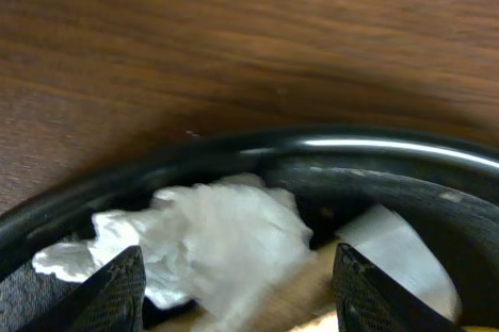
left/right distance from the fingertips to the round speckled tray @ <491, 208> right 9.1 cm
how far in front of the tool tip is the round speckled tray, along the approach ~3.0 cm
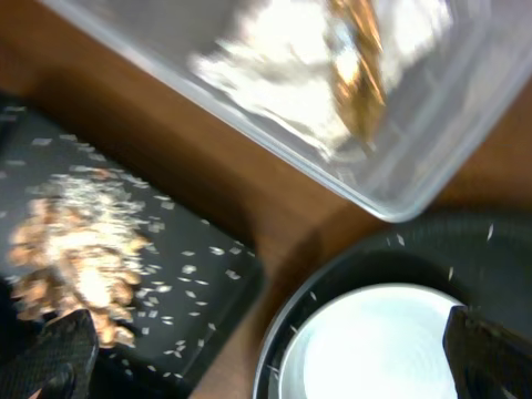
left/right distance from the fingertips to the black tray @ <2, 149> left 22.8 cm
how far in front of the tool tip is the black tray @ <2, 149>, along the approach ~21.7 cm
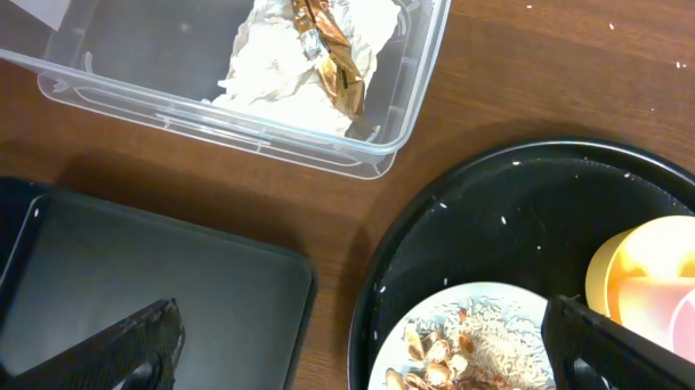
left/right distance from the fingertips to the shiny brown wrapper left 3.2 cm
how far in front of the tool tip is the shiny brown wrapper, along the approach ~24.6 cm
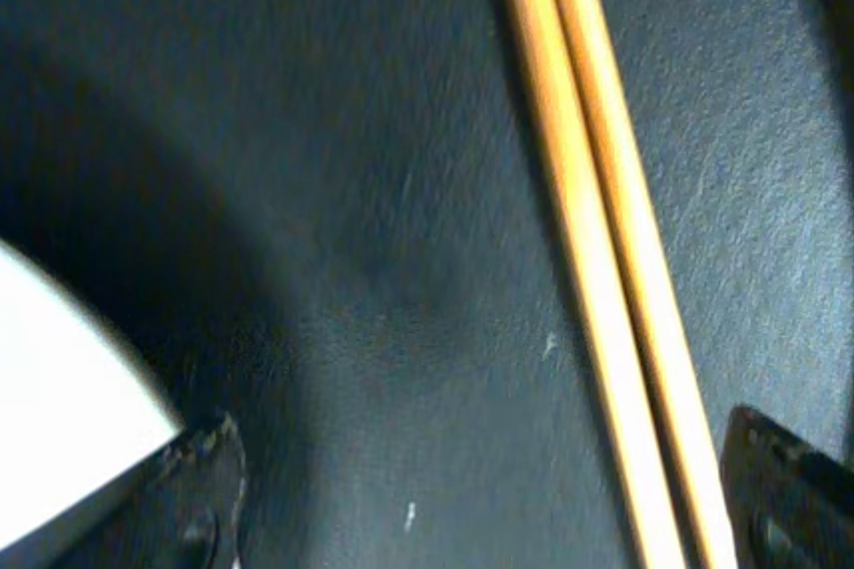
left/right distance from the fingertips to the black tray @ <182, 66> left 5.6 cm
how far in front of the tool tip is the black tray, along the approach ~4.9 cm
